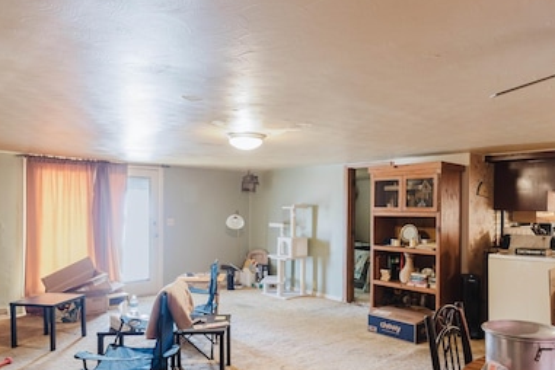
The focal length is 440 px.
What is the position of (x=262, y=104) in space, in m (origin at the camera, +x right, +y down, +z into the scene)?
(-0.09, -0.53, 3.02)

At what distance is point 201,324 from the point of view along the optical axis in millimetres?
3747

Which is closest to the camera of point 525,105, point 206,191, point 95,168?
point 525,105

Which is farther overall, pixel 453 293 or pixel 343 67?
pixel 453 293

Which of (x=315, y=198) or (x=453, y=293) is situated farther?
(x=315, y=198)

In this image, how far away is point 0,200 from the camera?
5.70 m

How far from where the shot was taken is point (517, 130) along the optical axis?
382 cm

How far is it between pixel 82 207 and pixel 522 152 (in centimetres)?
577

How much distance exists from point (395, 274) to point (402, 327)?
0.85 metres

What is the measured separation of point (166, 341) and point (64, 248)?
3.68 meters

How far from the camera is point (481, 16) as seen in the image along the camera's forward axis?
1.65 m

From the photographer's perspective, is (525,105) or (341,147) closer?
(525,105)

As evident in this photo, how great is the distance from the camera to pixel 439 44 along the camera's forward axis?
1926 millimetres

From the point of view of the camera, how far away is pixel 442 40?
6.15ft

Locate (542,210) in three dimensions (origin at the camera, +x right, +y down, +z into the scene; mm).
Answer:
(3186, 311, 5145)

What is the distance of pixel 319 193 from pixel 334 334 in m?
2.68

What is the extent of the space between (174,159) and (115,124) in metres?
2.64

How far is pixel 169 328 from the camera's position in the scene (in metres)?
3.07

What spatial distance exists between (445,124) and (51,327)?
4.13 m

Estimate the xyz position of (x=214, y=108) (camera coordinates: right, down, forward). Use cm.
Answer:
(-43, -52, 315)

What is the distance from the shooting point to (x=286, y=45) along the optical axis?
199 cm

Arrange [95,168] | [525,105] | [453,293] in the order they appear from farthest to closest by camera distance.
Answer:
[95,168] → [453,293] → [525,105]

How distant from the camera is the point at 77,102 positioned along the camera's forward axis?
3.06m
